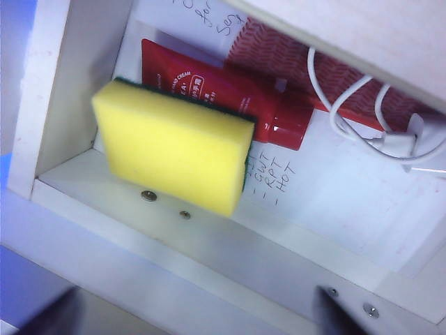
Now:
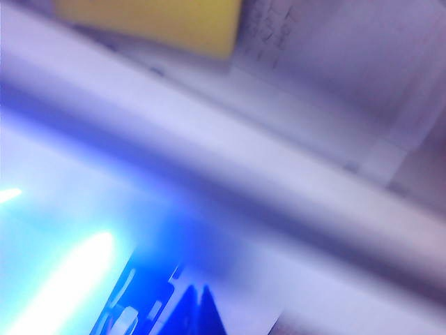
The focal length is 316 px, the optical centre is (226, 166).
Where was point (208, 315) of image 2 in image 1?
on the gripper
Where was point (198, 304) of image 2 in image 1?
on the gripper
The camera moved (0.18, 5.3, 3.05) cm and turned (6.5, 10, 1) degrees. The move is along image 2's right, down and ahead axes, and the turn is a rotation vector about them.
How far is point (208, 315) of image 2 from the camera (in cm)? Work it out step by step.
Same point in image 1: it moves with the camera, so can't triangulate
Depth: about 8.1 cm
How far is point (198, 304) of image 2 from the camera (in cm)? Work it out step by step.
Same point in image 1: it moves with the camera, so can't triangulate
Depth: about 8.5 cm
